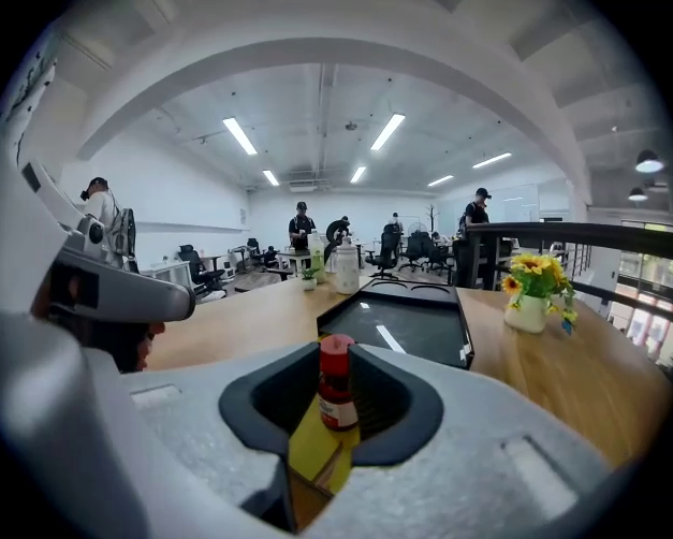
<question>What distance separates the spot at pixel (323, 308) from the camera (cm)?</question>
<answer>45.1 cm.</answer>
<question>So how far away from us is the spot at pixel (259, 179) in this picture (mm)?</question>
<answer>4950 mm.</answer>
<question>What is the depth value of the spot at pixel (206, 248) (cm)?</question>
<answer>351.7 cm.</answer>
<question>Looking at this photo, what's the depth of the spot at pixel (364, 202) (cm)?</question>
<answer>535.2 cm.</answer>
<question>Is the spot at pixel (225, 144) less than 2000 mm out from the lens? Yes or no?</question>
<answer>No.</answer>
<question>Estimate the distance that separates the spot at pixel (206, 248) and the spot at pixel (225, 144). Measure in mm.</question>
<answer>2595 mm.</answer>
